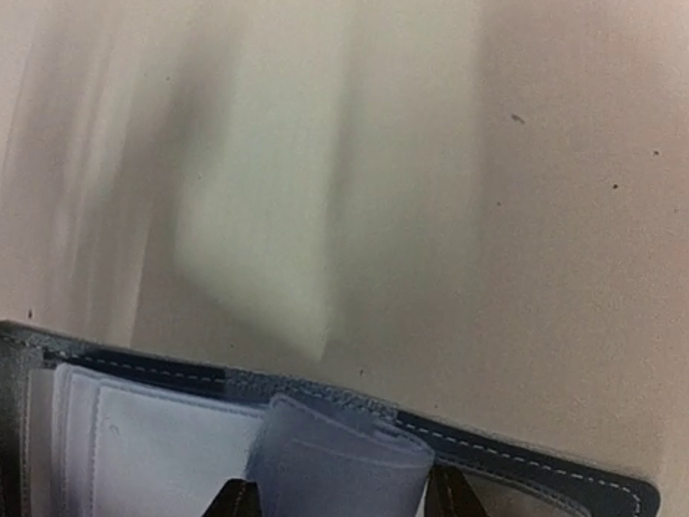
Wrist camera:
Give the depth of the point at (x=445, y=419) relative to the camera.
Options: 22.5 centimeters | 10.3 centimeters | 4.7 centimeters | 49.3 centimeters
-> 10.3 centimeters
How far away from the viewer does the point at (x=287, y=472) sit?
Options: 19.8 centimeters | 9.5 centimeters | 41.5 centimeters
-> 9.5 centimeters
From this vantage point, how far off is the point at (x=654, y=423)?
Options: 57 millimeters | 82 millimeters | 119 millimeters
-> 82 millimeters
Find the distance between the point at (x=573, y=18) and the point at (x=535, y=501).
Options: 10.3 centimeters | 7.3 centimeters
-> 10.3 centimeters
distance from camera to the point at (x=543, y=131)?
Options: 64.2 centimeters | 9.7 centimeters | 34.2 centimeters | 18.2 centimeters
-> 9.7 centimeters
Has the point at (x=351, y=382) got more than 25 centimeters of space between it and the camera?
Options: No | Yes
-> No
